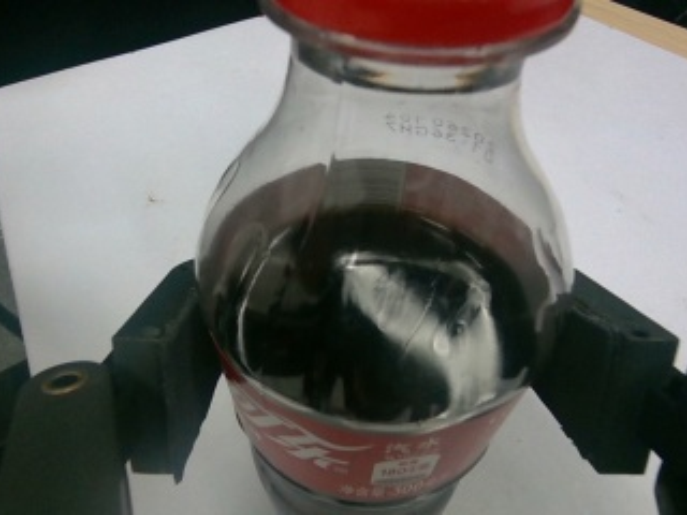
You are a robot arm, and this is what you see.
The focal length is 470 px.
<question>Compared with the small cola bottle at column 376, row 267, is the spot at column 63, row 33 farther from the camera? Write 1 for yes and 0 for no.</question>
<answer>1</answer>
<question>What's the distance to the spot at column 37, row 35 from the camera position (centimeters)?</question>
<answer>About 55.3 cm from the camera.</answer>
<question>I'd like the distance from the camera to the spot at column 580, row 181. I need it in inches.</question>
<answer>Its depth is about 11.0 in.</answer>
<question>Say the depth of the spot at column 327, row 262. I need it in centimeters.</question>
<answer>Looks like 6.6 cm.</answer>
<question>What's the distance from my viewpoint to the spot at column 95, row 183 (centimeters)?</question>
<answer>I'd say 29.2 cm.</answer>
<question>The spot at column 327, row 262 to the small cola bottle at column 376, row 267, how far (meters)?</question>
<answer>It's about 0.007 m.</answer>
